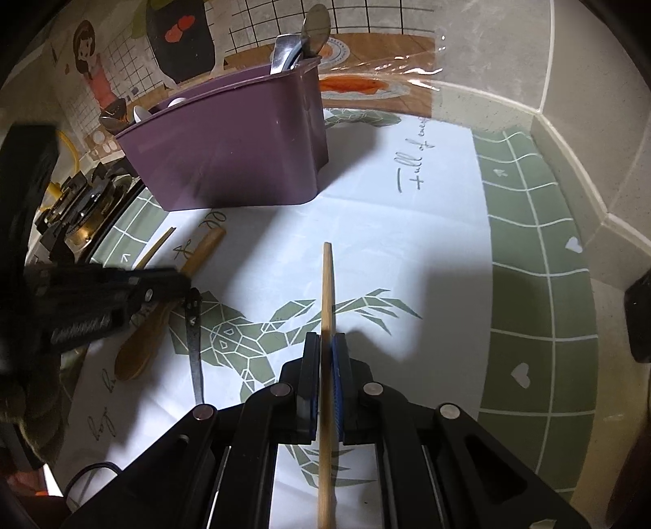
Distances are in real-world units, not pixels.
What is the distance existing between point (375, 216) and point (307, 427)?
0.148 meters

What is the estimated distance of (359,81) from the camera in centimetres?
24.8

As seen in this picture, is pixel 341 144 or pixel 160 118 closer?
pixel 160 118

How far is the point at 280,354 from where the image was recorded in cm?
13.3

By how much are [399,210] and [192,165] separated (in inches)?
6.64

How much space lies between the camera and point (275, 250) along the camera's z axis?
0.174m

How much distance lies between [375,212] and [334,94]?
0.222 metres

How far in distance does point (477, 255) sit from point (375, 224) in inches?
2.98

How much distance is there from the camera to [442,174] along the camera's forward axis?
0.195 meters

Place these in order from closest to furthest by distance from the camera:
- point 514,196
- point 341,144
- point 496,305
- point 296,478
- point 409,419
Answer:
point 409,419, point 296,478, point 496,305, point 514,196, point 341,144

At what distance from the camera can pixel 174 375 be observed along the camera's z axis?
13.2 cm

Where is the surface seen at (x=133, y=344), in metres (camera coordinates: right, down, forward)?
(-0.140, 0.050, 0.139)

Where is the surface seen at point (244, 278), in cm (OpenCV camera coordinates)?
(-5.5, 0.1, 16.5)

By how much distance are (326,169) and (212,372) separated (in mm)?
190

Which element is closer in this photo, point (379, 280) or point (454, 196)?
point (379, 280)

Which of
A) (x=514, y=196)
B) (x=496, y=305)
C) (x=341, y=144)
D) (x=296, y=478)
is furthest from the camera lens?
(x=341, y=144)

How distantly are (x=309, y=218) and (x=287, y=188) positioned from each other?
0.029 m

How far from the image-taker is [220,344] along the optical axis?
141mm

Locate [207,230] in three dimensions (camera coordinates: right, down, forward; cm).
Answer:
(-10.2, -4.0, 19.9)

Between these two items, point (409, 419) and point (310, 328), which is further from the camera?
point (310, 328)

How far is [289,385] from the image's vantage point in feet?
0.261

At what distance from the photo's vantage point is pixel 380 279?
14.9 cm

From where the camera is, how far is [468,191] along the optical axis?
18.0cm
